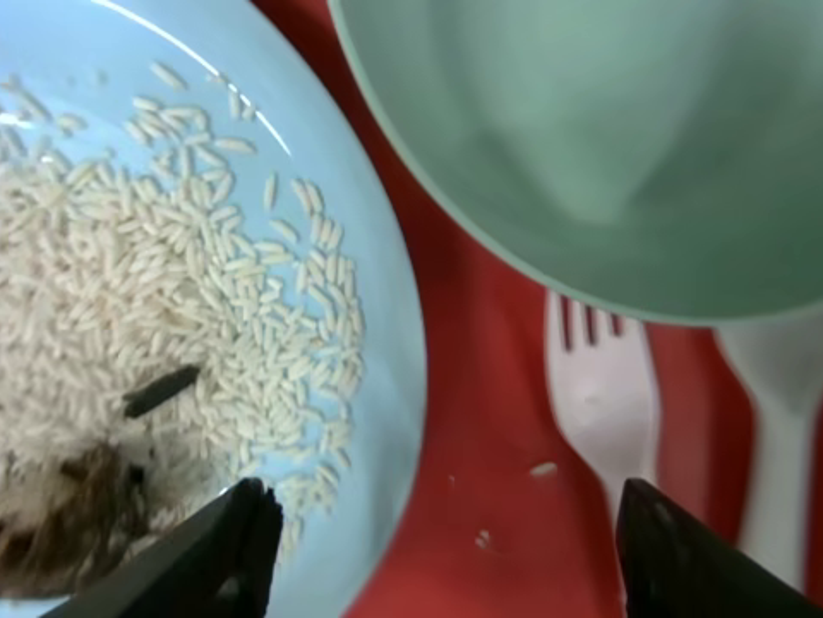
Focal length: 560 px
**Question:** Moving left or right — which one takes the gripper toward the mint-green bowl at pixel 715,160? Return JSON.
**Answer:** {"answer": "right"}

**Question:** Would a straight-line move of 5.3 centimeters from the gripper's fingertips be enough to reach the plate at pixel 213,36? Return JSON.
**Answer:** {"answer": false}

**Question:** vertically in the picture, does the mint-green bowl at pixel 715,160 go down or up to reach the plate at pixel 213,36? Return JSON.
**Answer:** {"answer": "up"}

